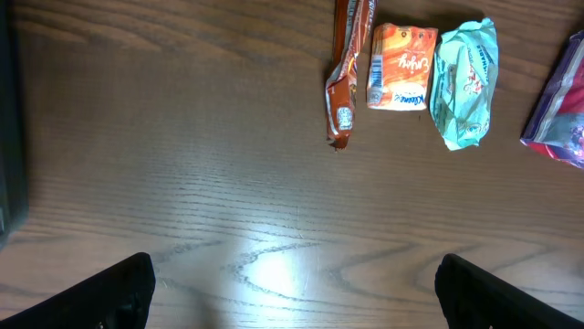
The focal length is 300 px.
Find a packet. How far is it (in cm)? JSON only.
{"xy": [404, 44], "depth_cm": 25.7}
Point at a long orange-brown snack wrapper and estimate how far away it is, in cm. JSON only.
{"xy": [341, 117], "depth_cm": 25.4}
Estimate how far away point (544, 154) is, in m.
0.339
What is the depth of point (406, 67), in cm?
26.1
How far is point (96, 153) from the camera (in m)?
0.273
